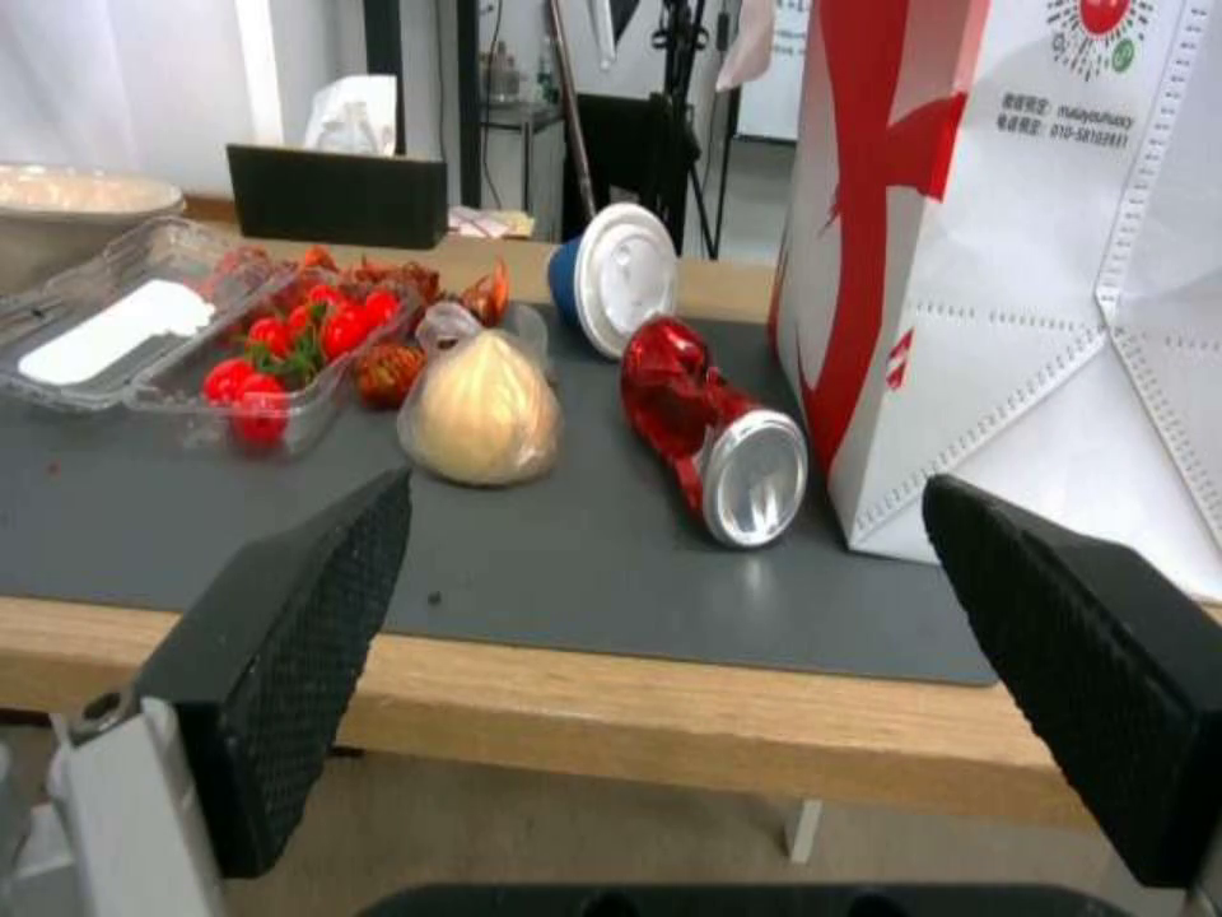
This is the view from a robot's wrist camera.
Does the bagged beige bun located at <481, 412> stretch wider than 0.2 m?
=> No
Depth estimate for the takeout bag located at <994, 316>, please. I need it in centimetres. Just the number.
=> 26.7
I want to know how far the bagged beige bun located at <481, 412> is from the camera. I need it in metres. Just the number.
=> 0.325
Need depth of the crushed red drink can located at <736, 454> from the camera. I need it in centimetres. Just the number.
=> 28.5
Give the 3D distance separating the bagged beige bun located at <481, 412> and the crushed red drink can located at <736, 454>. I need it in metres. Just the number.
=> 0.133
